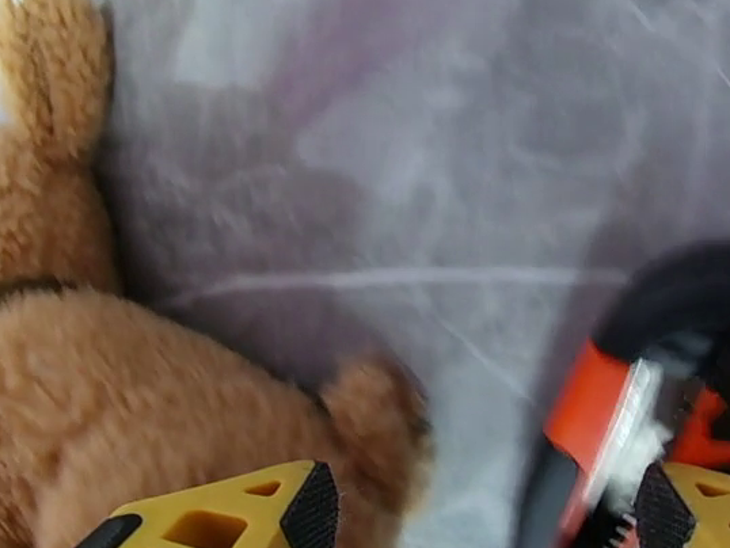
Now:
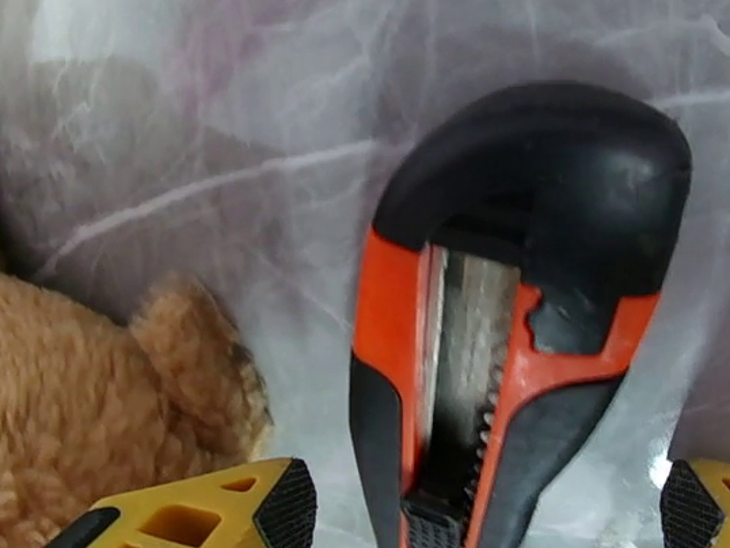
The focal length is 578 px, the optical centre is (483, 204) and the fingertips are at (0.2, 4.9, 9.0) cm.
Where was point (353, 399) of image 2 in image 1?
[533, 474]
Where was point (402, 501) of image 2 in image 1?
out of view
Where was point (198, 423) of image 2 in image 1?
[382, 487]
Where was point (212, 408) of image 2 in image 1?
[396, 474]
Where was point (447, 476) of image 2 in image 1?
[594, 538]
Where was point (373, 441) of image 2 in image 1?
[542, 508]
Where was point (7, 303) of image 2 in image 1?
[166, 346]
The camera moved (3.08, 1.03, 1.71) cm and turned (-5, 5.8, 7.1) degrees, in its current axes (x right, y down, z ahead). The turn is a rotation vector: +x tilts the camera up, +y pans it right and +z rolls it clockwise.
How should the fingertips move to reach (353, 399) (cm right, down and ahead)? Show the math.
Match in image 1: (533, 474)
Lens distortion: too large to triangulate
Estimated depth ≈ 9.0 cm
Right of the camera ≈ -2.2 cm
Down from the camera ≈ 3.2 cm
Offset = (right, down, depth) − fingertips = (-2.2, 3.2, 9.0) − (0.2, 4.9, 9.0) = (-2.4, -1.7, 0.0) cm
Would the fingertips close on that exact spot? maybe
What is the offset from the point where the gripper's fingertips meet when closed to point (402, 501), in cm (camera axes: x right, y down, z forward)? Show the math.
Match in image 1: out of view, so can't triangulate
Estimated depth ≈ 9.7 cm
Right of the camera ≈ -1.5 cm
Down from the camera ≈ 5.6 cm
Offset = (right, down, depth) − fingertips = (-1.5, 5.6, 9.7) − (0.2, 4.9, 9.0) = (-1.7, 0.7, 0.7) cm
Would the fingertips close on that exact spot? yes
